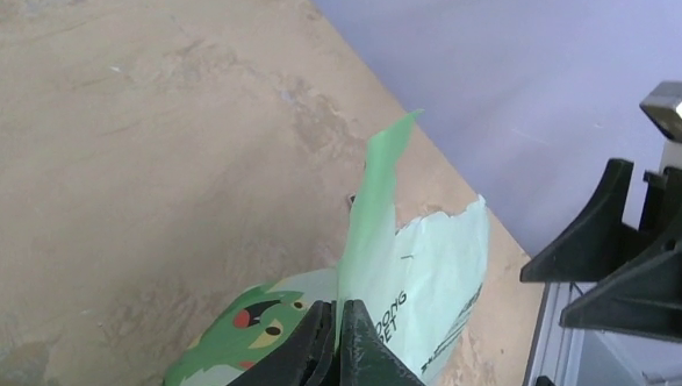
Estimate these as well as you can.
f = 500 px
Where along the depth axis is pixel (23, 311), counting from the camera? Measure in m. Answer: 0.325 m.
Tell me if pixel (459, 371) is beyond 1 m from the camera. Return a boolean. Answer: False
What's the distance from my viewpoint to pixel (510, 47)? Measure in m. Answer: 0.601 m.
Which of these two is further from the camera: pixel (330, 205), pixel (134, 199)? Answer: Pixel (330, 205).
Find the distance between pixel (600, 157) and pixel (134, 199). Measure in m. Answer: 0.551 m.
